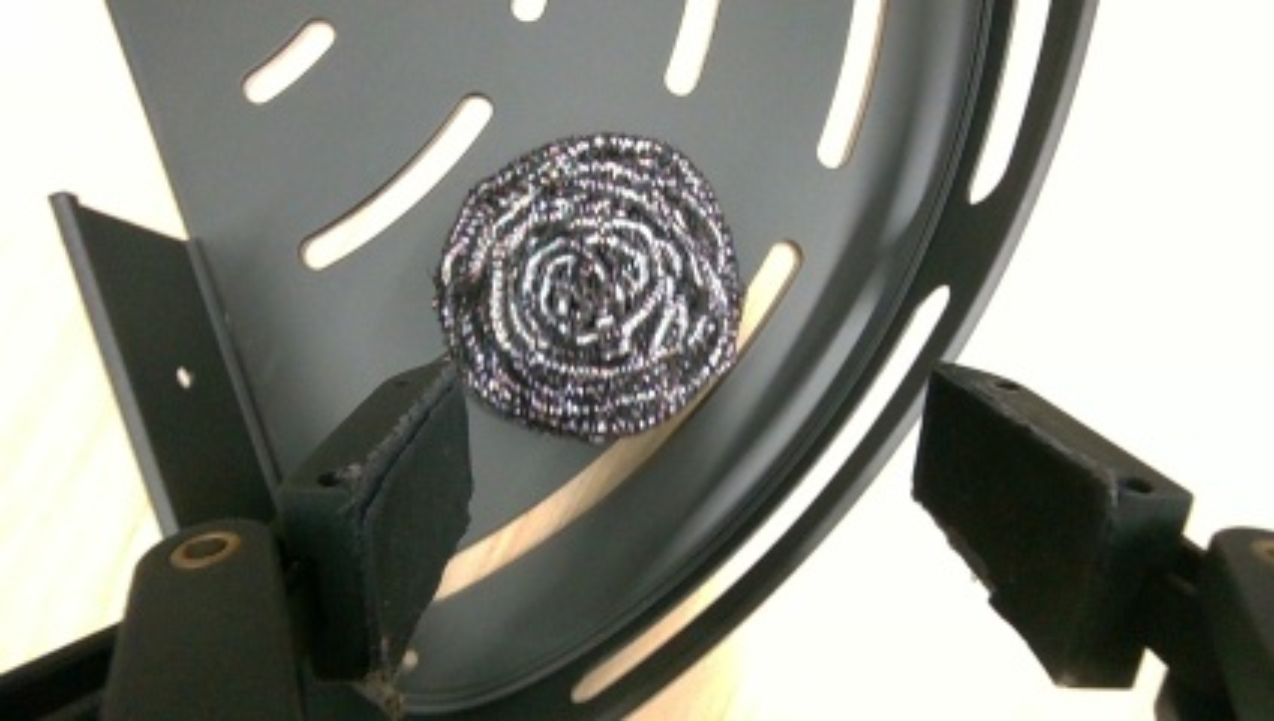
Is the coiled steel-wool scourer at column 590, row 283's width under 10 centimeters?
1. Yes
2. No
1
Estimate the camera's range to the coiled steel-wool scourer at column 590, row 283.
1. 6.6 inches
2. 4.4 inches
2
